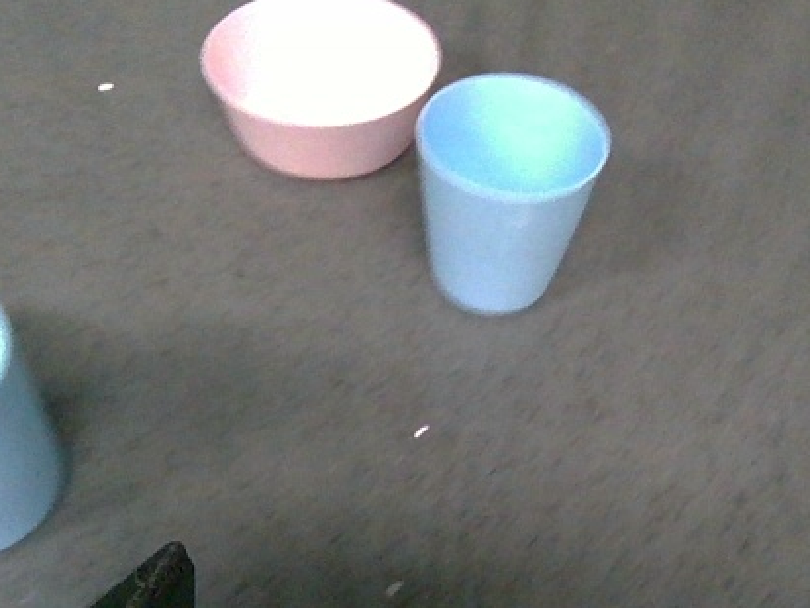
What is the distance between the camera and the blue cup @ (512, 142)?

The blue cup @ (512, 142) sits 34.6 cm from the camera.

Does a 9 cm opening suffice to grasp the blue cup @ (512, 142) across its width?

yes

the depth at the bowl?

The bowl lies at roughly 44.1 cm from the camera.

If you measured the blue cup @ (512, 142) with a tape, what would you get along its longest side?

The longest measurement of the blue cup @ (512, 142) is around 10.1 cm.

